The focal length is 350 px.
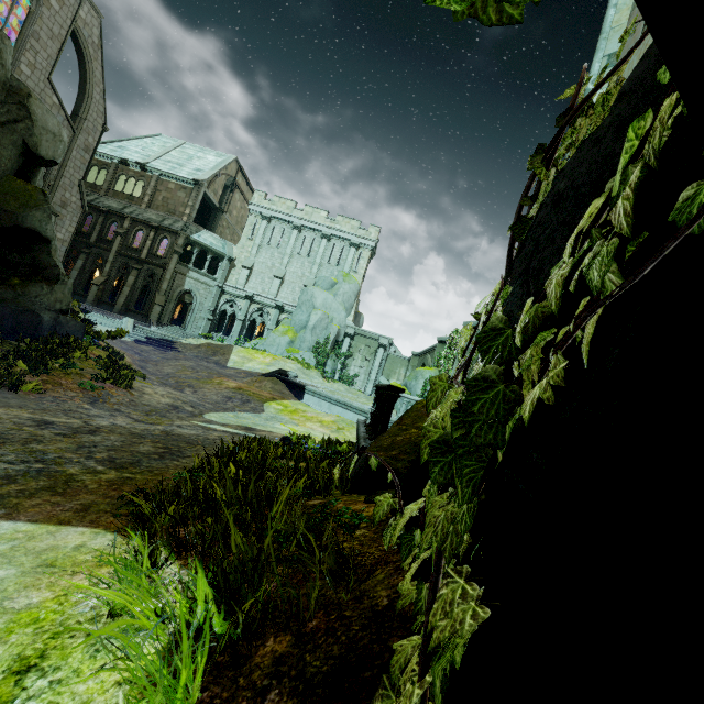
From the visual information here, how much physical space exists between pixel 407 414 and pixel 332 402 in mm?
10397

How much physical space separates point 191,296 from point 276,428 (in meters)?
28.2

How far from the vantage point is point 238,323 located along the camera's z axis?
3512cm

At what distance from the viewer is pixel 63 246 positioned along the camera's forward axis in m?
27.5

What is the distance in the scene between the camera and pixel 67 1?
22.7 metres

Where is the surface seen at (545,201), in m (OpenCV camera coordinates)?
(1.31, -1.02, 2.40)

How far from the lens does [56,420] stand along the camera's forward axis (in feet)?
19.9

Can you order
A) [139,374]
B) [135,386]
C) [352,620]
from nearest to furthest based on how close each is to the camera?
[352,620], [135,386], [139,374]

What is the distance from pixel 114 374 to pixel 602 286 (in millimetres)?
11737

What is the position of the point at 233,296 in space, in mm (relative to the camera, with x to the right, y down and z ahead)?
(-12062, -5666, 35906)

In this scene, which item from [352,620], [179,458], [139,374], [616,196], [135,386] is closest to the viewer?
[616,196]

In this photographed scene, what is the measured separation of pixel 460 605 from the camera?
44.1 inches

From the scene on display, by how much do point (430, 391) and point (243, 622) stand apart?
140 centimetres

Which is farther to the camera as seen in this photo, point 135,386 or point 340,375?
point 340,375

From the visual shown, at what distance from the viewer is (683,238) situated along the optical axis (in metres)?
1.04

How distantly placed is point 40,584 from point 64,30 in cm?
3500

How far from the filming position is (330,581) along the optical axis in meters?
1.79

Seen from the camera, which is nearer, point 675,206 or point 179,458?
point 675,206

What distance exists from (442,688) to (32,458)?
498 cm

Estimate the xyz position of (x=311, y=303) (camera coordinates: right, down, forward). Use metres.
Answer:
(-3.87, -4.72, 33.97)

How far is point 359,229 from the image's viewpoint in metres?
36.7

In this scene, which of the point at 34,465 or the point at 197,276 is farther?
the point at 197,276

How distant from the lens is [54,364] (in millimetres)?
9016
